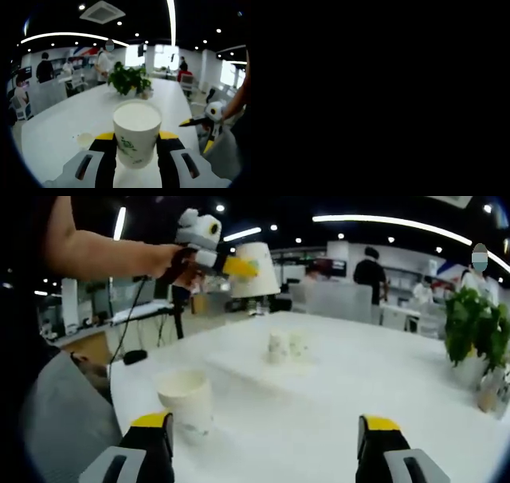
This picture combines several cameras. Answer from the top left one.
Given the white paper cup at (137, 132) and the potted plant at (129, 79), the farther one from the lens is the potted plant.
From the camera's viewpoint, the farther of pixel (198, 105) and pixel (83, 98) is pixel (198, 105).
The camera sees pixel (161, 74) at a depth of 3.093 m.
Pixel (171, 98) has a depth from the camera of 0.809 m.
